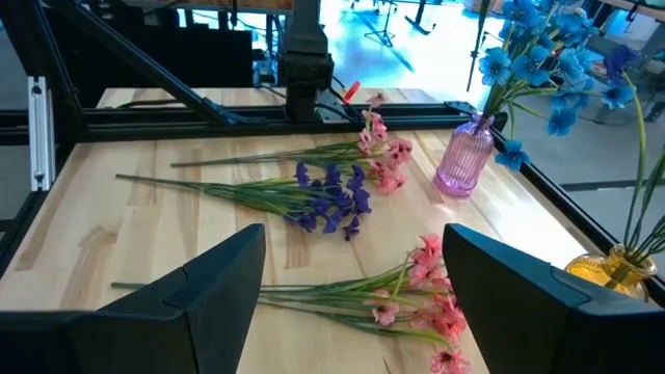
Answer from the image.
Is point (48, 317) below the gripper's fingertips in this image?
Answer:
Yes
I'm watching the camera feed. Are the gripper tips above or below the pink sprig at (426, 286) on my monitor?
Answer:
Above
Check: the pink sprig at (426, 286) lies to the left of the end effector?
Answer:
No
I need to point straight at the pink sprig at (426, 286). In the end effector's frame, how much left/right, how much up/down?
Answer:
9.1 centimetres right and 17.3 centimetres down
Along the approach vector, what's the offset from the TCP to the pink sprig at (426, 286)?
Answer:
20.2 centimetres
